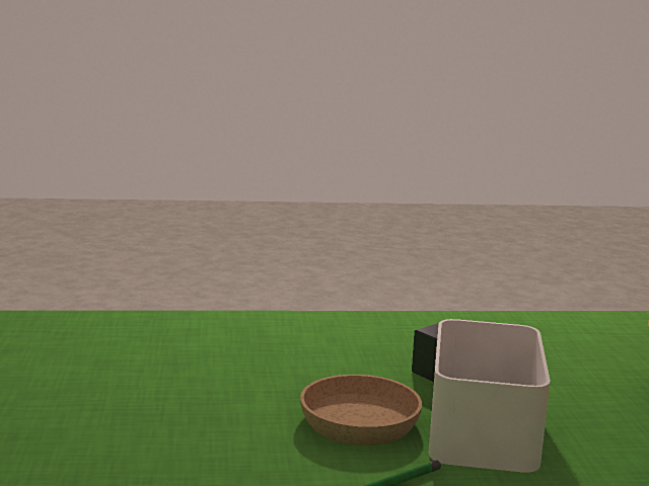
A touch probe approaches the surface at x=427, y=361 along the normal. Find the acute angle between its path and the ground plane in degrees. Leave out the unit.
0

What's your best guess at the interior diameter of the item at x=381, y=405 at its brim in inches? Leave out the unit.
4

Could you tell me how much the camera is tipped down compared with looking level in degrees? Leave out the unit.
16

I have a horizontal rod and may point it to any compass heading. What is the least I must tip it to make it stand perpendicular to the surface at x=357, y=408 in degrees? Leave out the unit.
90

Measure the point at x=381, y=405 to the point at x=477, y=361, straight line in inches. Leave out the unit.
4

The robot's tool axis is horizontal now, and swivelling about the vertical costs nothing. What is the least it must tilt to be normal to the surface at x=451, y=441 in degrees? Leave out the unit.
0

